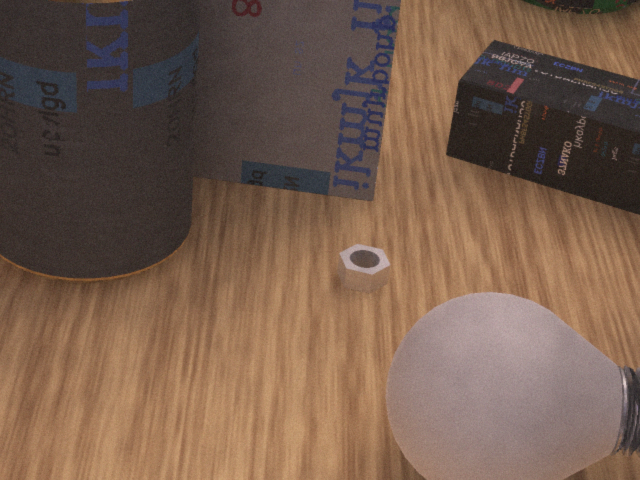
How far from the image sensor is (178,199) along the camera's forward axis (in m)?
0.432

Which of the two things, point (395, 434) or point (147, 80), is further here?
point (147, 80)

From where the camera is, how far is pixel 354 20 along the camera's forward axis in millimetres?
447

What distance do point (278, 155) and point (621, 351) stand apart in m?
0.147

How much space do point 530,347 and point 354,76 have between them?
159 mm

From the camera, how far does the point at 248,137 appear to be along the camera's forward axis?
479 millimetres

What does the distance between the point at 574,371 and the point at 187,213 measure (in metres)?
0.163

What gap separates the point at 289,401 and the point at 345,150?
12.1 centimetres

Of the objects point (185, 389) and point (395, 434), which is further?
point (185, 389)

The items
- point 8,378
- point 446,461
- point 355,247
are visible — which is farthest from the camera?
point 355,247

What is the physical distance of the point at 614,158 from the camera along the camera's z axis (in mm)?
491

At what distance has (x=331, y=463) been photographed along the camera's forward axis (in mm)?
371

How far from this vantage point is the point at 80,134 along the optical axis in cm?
39.3

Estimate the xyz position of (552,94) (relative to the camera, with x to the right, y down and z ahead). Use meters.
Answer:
(0.092, -0.057, 0.499)

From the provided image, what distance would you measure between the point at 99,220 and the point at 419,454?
0.450ft

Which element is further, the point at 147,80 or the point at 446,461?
the point at 147,80

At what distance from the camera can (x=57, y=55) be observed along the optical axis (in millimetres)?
377

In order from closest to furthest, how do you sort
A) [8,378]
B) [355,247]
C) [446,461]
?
1. [446,461]
2. [8,378]
3. [355,247]

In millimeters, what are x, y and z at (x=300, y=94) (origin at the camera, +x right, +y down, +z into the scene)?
(-7, -54, 466)

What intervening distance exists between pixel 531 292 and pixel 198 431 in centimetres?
13.9

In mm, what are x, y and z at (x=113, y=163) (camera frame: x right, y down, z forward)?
(-66, -24, 402)

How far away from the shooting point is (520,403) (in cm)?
32.8

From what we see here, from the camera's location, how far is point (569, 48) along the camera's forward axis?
61.9 cm
